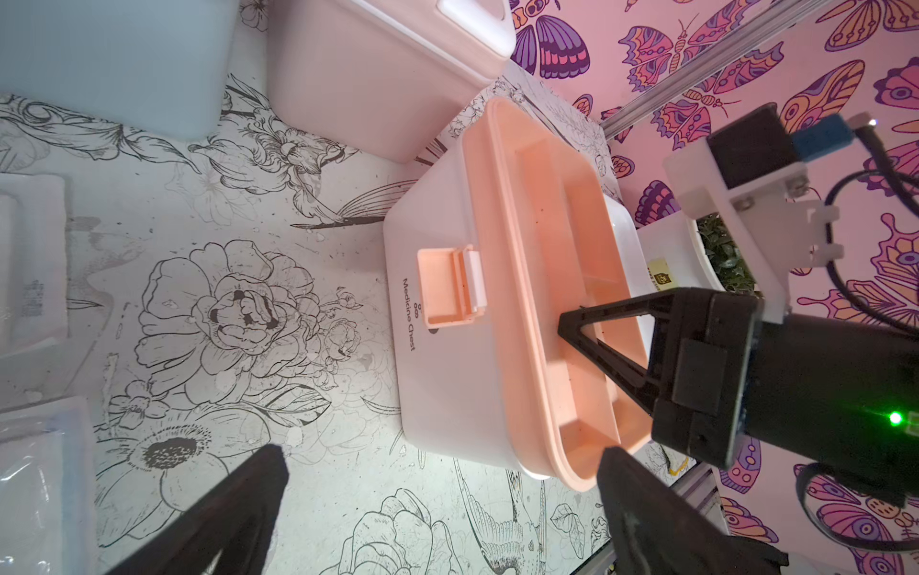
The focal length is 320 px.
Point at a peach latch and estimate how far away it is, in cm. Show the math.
Location: (454, 302)
Opposite edges: (449, 248), (456, 325)
Apparent size = √((456 - 449)² + (325 - 248)²) = 77 px
Physical size ≈ 4.2 cm
Depth = focal length · physical size / apparent size = 320 · 4.2 / 77 = 17.5 cm
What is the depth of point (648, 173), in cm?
76.3
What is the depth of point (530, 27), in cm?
55.9
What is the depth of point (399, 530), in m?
0.25
